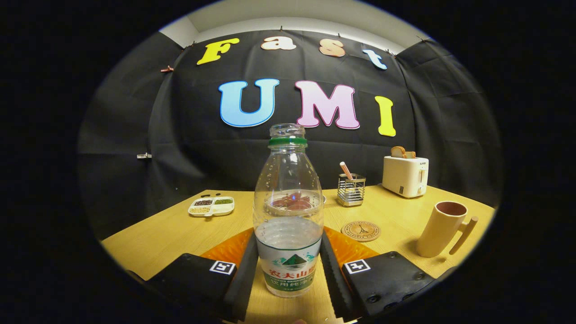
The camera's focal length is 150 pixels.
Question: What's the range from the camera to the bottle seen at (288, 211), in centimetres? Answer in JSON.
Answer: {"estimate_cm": 10}

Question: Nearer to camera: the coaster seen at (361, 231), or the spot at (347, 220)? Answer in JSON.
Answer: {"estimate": "coaster seen at (361, 231)"}

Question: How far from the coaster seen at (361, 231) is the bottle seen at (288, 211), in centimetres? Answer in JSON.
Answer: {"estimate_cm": 25}

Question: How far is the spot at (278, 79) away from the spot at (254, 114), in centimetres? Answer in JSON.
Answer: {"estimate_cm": 27}

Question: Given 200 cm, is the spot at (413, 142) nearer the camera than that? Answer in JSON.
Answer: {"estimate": true}

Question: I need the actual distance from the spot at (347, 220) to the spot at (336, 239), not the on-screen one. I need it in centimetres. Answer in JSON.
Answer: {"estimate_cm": 25}

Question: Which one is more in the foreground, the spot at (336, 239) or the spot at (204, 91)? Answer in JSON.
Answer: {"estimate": "spot at (336, 239)"}

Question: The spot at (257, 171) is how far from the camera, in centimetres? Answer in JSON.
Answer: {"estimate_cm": 68}

